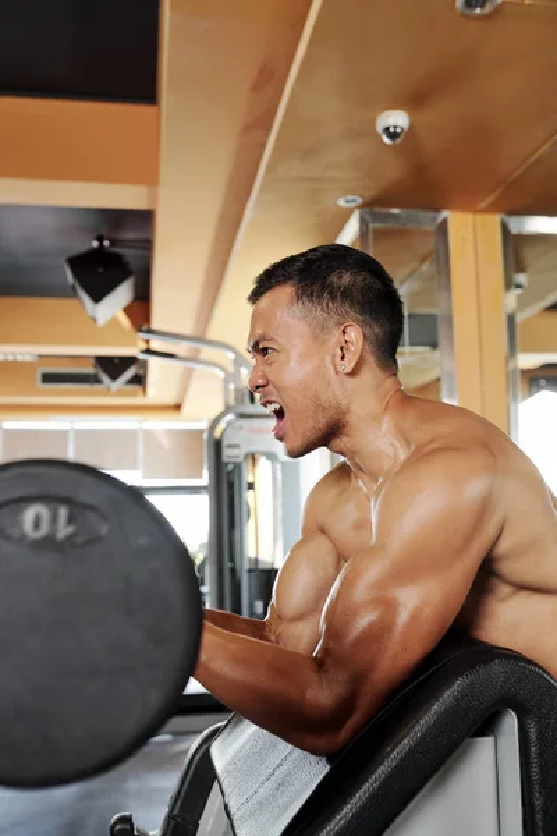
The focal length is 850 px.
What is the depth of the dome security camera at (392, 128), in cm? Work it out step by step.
Opposite edges: (392, 110), (392, 145)
Real span ≈ 10.9 cm
Apparent span = 145 - 110 = 35 px
Depth = focal length · real span / apparent span = 850 · 10.9 / 35 = 264.7 cm
